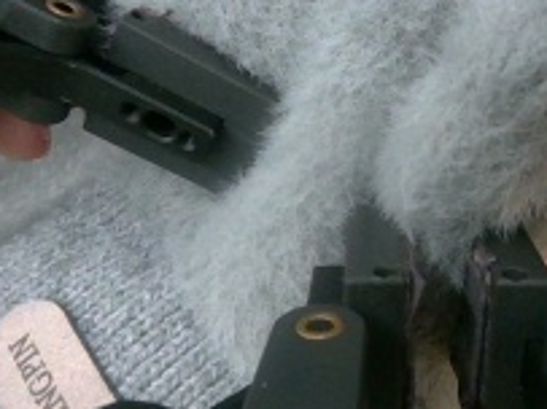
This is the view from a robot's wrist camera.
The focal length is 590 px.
[request] Which is nearer to the camera, would you say: the small oval label near [44, 378] or the spot at [408, 367]?
[reply] The spot at [408, 367].
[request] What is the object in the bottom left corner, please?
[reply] A beige tag with printed lettering
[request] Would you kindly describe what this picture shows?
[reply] A close-up shows dark gripper parts against fluffy pale grey material and grey knitted fabric, with a printed tag and a fingertip at the left.
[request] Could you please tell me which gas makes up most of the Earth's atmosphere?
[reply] Nitrogen
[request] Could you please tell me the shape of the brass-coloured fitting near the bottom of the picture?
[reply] It is a round ring with a hole in the middle.
[request] What's the z-distance of the spot at [435, 44] from the camera? Round it.
[reply] Approximately 8 centimetres.
